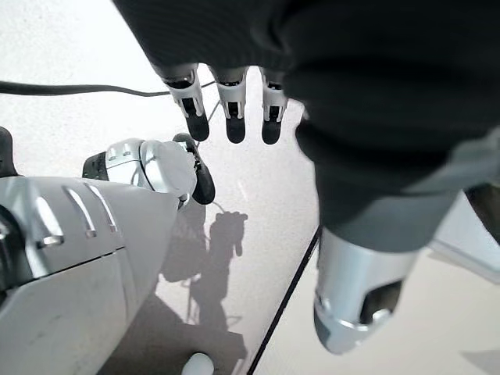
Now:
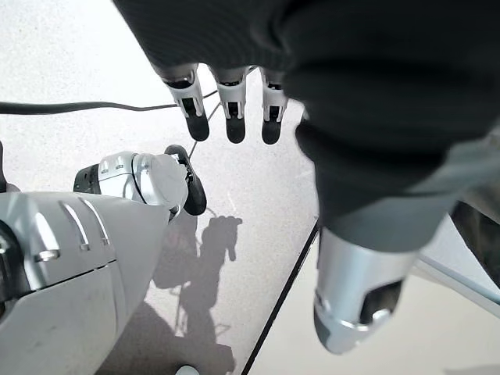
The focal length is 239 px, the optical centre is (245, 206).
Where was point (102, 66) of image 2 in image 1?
[107, 54]
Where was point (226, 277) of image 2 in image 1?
[236, 269]
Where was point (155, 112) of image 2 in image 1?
[161, 99]
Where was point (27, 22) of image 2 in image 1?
[31, 11]
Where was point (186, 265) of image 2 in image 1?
[196, 254]
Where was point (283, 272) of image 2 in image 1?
[293, 260]
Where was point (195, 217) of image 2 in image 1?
[204, 207]
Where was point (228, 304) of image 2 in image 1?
[239, 292]
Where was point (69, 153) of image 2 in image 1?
[77, 144]
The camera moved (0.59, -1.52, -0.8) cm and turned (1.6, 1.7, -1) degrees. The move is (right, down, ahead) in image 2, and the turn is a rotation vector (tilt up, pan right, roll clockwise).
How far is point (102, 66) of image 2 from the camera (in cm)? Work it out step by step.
Same point in image 1: (107, 54)
Lens distortion: small
Without the rotation = (107, 54) rotated by (-1.6, -1.7, 1) degrees = (103, 58)
Shift in y = 58 - 66 = -8 px, too small to triangulate
Depth ~ 62.5 cm
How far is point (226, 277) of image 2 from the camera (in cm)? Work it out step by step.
Same point in image 1: (236, 269)
Lens distortion: small
Without the rotation = (236, 269) rotated by (-1.6, -1.7, 1) degrees = (228, 276)
Shift in x = 228 - 226 = 2 px, too small to triangulate
Depth ~ 78.8 cm
